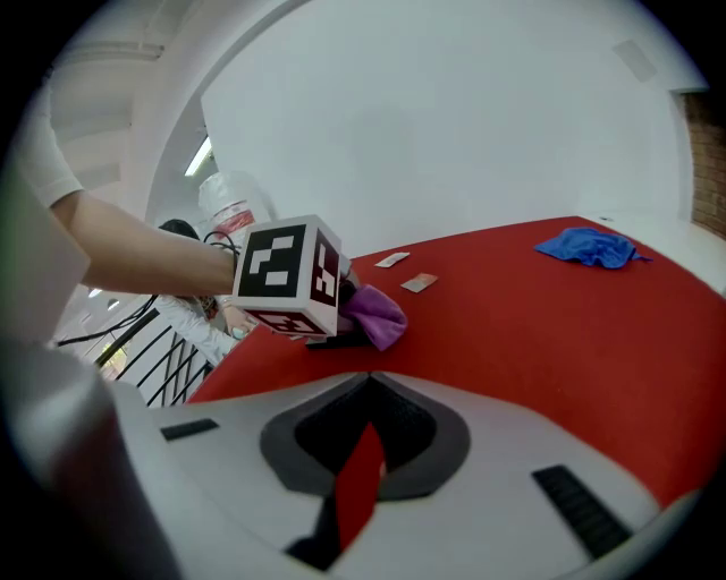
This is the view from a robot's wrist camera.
Query: depth from camera for the point at column 320, row 364
Use a full sentence.
Result: The camera sees the point at column 320, row 364 at a depth of 27.0 cm.
Query: What distance is the cloth located at column 379, row 315 from the camera at? Use a full sentence.
Result: The distance between the lens and the cloth located at column 379, row 315 is 25.2 cm.
Query: How far back from the lens is the point at column 298, row 175? Use a full sentence.
Result: The depth of the point at column 298, row 175 is 63.2 cm.
Query: Farther one, the point at column 439, row 192 or the point at column 289, row 269? Use a full sentence.
Result: Between the point at column 439, row 192 and the point at column 289, row 269, the object deeper in the scene is the point at column 439, row 192.
